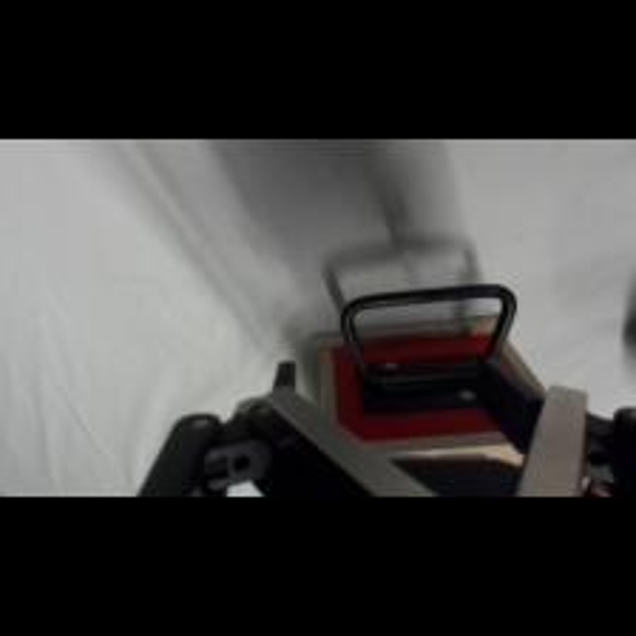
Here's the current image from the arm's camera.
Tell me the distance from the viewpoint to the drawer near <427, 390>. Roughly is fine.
About 22 centimetres.
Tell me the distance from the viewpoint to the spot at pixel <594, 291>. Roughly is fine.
About 25 centimetres.
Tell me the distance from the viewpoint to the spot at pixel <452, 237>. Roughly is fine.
About 23 centimetres.
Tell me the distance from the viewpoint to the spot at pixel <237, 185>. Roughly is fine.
About 20 centimetres.
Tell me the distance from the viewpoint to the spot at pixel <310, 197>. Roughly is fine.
About 21 centimetres.
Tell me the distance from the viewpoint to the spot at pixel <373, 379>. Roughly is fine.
About 22 centimetres.
